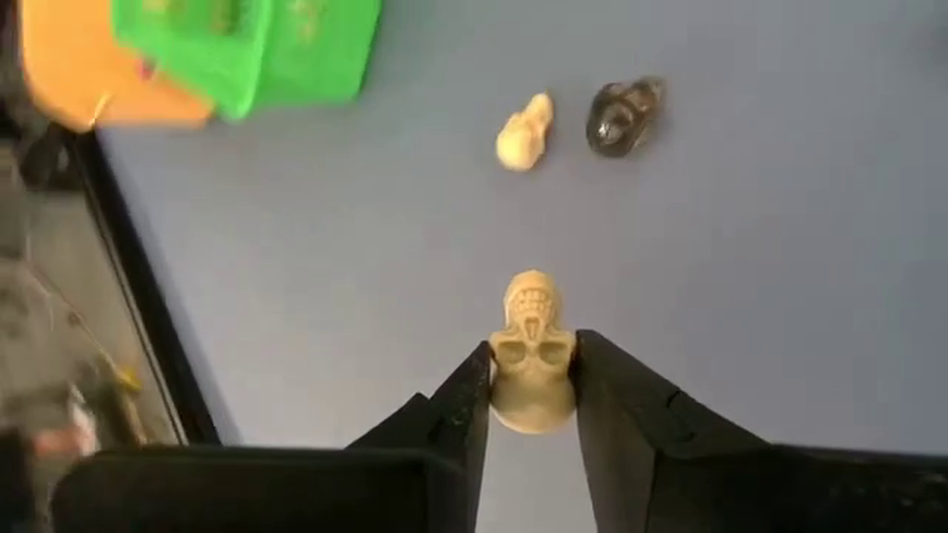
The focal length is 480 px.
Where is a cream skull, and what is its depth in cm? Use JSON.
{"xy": [531, 387], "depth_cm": 9.1}
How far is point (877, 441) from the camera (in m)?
0.12
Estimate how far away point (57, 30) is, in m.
0.26
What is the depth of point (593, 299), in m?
0.16
